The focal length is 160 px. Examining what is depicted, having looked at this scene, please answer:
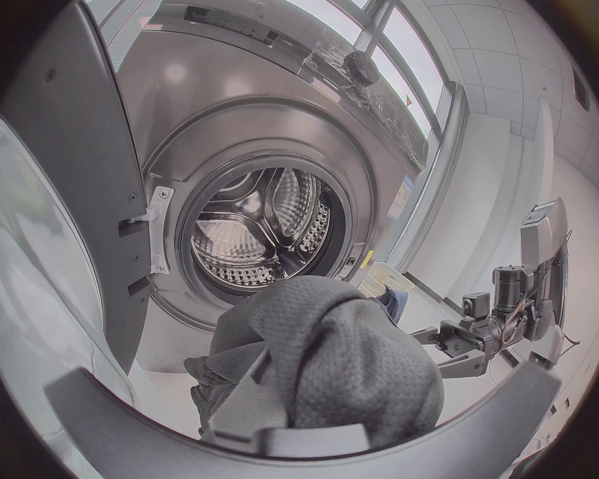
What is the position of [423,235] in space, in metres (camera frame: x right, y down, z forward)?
(1.620, -0.046, 1.792)

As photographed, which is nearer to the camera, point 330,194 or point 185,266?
point 185,266

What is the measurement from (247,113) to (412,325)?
1.555m

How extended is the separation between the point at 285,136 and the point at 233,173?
0.083 m

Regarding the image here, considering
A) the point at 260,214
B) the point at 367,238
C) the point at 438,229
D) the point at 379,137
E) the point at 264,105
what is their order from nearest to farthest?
the point at 264,105 → the point at 379,137 → the point at 367,238 → the point at 260,214 → the point at 438,229

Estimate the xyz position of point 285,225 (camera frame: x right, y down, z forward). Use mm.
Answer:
(-48, -52, 591)

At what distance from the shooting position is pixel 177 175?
0.158 metres

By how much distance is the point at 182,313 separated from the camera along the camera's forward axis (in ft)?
0.799

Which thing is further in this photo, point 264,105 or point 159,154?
point 264,105

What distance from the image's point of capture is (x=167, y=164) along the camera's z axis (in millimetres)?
146

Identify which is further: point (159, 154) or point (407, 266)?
point (407, 266)

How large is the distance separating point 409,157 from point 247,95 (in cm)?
33.7

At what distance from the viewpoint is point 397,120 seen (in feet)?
0.760

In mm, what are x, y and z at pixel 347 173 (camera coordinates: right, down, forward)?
(84, -113, 262)

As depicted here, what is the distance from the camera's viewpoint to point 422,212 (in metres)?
1.647

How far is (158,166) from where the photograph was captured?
142mm

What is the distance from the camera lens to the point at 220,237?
497mm

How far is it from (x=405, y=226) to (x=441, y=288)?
36.54 inches

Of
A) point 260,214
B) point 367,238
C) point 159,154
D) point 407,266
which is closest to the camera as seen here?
point 159,154

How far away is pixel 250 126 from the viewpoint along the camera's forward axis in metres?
0.168

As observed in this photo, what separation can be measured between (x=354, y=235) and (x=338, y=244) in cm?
4.1

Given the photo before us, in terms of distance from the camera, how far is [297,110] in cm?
17.7

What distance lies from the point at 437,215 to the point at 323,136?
234.9cm
